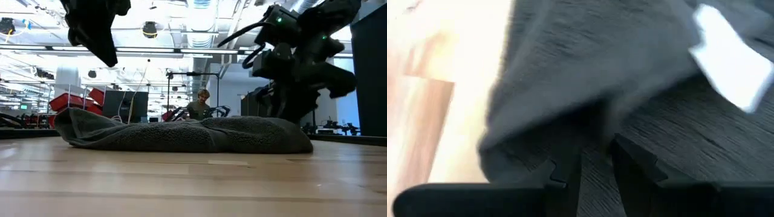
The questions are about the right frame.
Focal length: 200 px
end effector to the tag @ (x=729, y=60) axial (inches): 1.7
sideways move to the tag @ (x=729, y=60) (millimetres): 93 to the right
